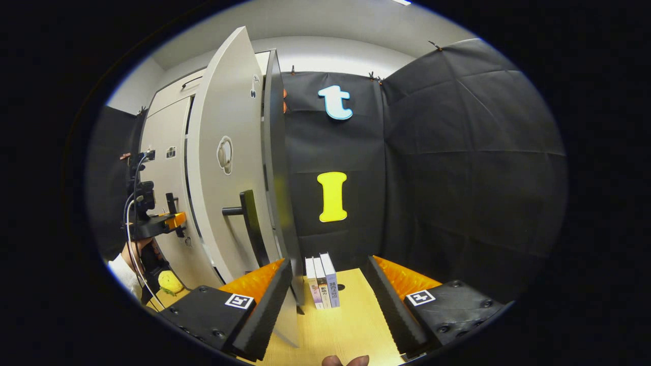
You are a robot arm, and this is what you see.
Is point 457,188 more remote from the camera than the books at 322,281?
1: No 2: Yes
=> 2
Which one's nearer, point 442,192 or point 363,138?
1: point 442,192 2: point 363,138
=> 1
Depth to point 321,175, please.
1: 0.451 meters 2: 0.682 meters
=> 2
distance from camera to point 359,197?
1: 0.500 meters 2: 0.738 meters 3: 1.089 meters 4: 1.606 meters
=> 2
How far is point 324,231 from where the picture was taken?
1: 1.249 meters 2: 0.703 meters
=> 2
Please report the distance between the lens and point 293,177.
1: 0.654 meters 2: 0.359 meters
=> 1
